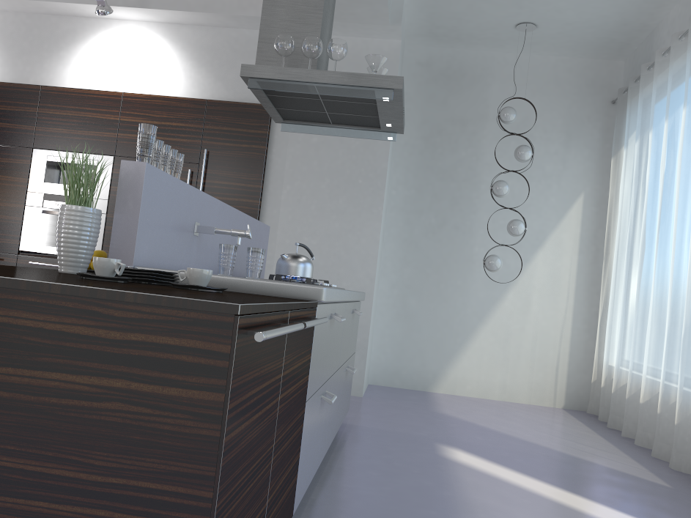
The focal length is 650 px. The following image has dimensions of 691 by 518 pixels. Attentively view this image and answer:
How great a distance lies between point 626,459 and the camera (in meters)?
4.31

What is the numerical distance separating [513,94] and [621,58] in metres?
1.10

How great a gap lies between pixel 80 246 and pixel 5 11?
508 cm

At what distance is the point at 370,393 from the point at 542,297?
1984 mm

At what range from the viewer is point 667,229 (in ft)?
15.6

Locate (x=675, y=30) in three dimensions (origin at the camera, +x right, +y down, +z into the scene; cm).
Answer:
(265, -184, 520)

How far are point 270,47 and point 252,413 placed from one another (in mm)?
2932

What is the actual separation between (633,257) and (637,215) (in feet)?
1.17

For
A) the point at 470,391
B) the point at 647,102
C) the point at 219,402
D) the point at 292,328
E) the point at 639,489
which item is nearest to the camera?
the point at 219,402

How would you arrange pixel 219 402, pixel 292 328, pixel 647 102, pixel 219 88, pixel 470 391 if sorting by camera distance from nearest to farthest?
1. pixel 219 402
2. pixel 292 328
3. pixel 647 102
4. pixel 219 88
5. pixel 470 391

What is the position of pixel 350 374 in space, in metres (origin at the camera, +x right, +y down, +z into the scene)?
(0.03, 0.76, 4.28)

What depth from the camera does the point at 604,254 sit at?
20.0 ft

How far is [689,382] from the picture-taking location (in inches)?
160

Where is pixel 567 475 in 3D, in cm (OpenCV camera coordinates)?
(126, 123, 370)

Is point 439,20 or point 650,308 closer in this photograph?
point 650,308

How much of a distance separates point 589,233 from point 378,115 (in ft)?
10.6

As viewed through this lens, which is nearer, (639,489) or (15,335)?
(15,335)

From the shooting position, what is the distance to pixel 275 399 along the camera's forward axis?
174 cm

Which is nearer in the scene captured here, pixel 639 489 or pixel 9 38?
pixel 639 489

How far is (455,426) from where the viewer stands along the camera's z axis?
4.83 m

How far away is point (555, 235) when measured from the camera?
645 centimetres

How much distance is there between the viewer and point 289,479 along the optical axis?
83.8 inches

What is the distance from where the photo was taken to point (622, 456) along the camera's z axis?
4.41 meters
